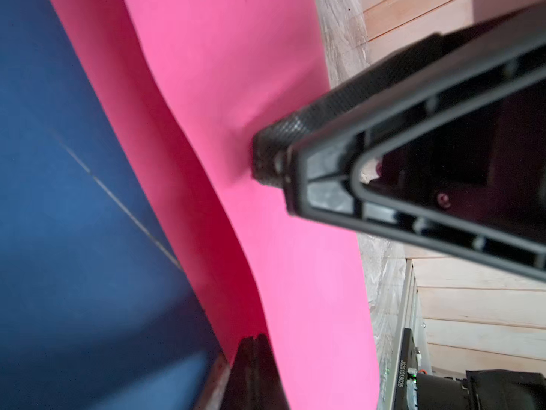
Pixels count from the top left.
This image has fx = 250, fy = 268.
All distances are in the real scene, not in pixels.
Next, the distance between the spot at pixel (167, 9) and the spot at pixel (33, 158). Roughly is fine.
It comes to 2 in.

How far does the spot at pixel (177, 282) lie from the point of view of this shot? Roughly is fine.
It's about 3 in away.

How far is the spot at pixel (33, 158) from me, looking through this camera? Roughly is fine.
Roughly 2 in.

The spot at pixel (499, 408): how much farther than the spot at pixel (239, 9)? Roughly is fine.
That's about 9 in.

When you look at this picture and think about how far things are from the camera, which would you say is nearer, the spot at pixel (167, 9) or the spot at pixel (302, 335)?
The spot at pixel (167, 9) sits closer.

